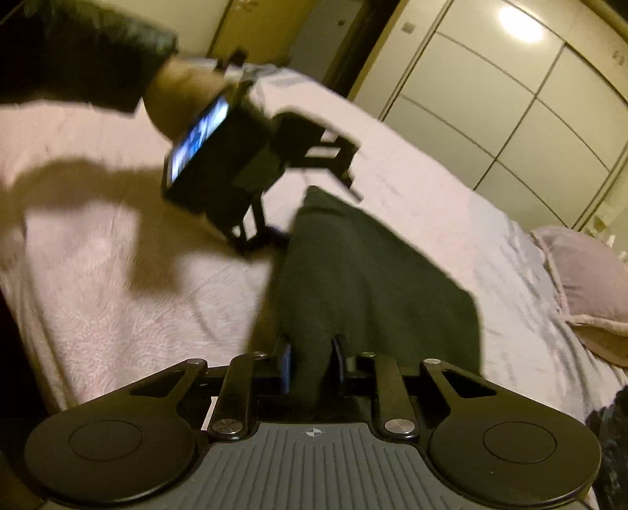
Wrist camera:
**Question:** Which one is closer up, the surface at (x=187, y=436) or the surface at (x=94, y=381)? Reply in plain English.
**Answer:** Closer: the surface at (x=187, y=436)

**Question:** Can you measure the surface at (x=471, y=128) to the surface at (x=407, y=419)? Reply in plain English.
**Answer:** About 229.6 cm apart.

**Question:** What distance is the surface at (x=471, y=128) from the camera at? Reply in plain English.
**Answer:** Around 171.2 cm.

**Question:** Which is closer to the camera if you compare the surface at (x=389, y=35) and the surface at (x=453, y=406)? Reply in plain English.
**Answer:** The surface at (x=453, y=406), it seems.

**Question:** hey which is further back, the surface at (x=407, y=419) or the surface at (x=517, y=160)
Reply in plain English.
**Answer:** I'd go with the surface at (x=517, y=160).

**Question:** Estimate the distance that separates the surface at (x=94, y=381) and the surface at (x=187, y=436). Reply in plain English.
**Answer:** I get 13.9 cm.

**Question:** Could you work out the distance between the surface at (x=453, y=406) and the surface at (x=517, y=160)? Reply in plain English.
**Answer:** About 230.1 cm, straight-line.

